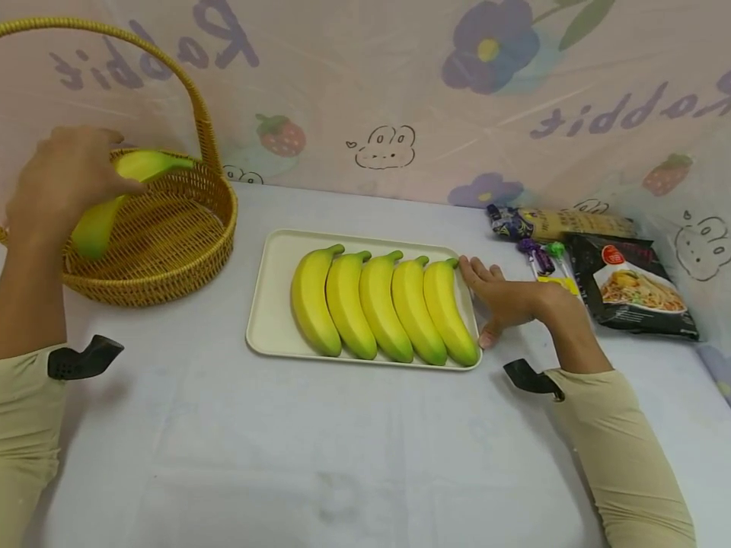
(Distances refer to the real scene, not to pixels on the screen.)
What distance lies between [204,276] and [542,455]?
465mm

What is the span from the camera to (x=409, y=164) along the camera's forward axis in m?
0.57

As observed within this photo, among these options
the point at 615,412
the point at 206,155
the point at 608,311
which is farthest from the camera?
the point at 608,311

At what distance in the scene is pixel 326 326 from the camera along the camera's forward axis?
42.7 centimetres

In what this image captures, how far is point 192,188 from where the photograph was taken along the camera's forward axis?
53.0 cm

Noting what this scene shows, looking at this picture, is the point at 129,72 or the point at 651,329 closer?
the point at 129,72

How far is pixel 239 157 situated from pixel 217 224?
0.412ft

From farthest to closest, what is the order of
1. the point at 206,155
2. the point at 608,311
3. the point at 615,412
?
1. the point at 608,311
2. the point at 206,155
3. the point at 615,412

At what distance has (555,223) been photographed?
622 millimetres

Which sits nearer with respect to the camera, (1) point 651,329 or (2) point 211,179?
(2) point 211,179

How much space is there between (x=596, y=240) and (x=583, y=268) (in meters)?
0.05

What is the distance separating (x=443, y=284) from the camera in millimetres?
491

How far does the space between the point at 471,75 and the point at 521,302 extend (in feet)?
1.00

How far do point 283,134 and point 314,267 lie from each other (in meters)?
0.22

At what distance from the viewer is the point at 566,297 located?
0.40 m

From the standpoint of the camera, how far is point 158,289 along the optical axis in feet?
1.28

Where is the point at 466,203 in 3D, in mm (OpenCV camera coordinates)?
(175, -138, 644)

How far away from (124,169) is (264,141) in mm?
203

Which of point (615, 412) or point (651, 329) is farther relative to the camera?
point (651, 329)

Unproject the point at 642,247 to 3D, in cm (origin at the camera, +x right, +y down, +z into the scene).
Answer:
(44.5, -4.7, 61.9)

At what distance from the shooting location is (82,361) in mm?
273

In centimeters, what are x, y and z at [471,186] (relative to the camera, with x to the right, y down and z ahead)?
(17.6, -16.3, 61.5)

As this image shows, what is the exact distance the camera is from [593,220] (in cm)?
64.3
